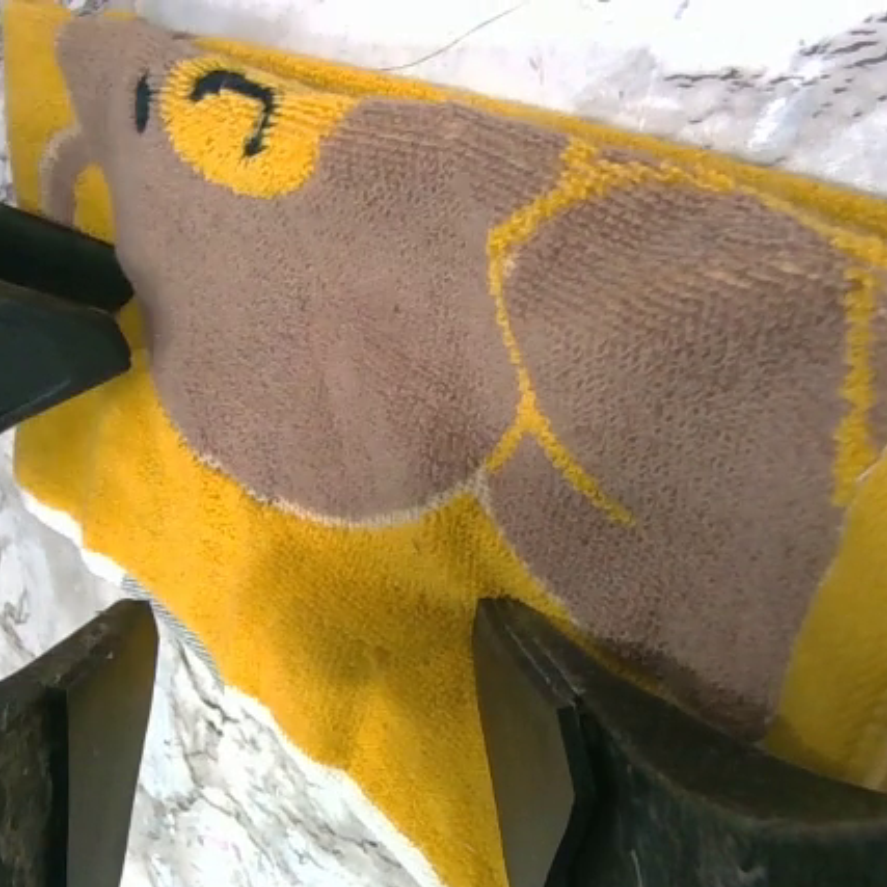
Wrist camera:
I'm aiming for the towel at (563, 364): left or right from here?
Right.
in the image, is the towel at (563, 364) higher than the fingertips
Yes.
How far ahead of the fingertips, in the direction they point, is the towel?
Approx. 0.4 inches.
